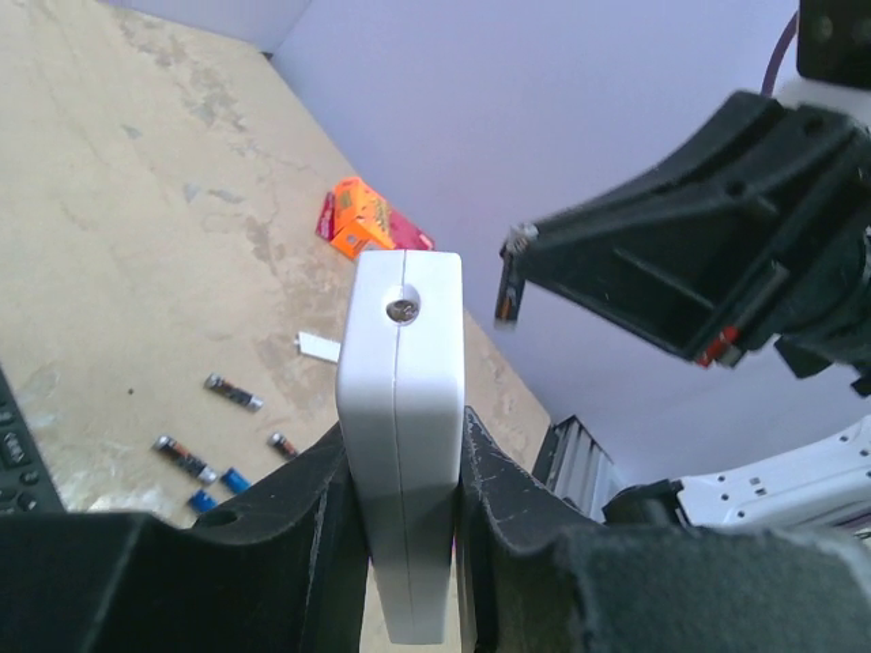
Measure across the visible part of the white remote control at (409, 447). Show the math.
Physical size ≈ 1.8 cm
Edge pixels: (346, 447), (459, 447)
Size in pixels = 459 − 346 = 113 px
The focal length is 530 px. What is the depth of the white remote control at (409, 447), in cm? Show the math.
Distance = focal length × physical size ÷ size in pixels = 530 × 1.8 ÷ 113 = 8.4 cm
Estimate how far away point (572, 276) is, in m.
0.196
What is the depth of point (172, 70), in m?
0.574
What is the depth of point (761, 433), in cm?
73.3
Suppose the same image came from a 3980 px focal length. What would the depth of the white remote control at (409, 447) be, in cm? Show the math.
Distance = focal length × physical size ÷ size in pixels = 3980 × 1.8 ÷ 113 = 63.4 cm
